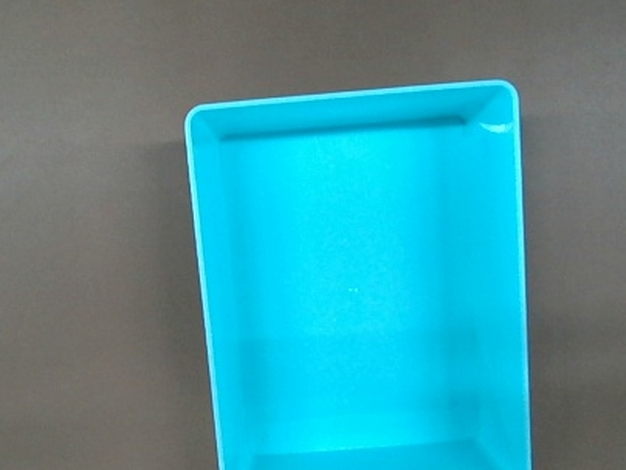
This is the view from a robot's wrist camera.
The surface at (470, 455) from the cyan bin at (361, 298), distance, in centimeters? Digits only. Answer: 15.3
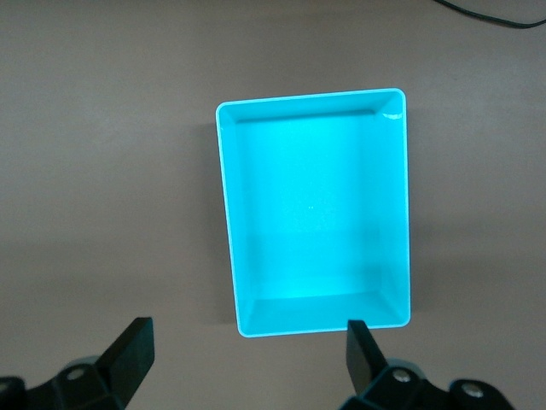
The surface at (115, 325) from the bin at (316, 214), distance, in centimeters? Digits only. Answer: 36.0
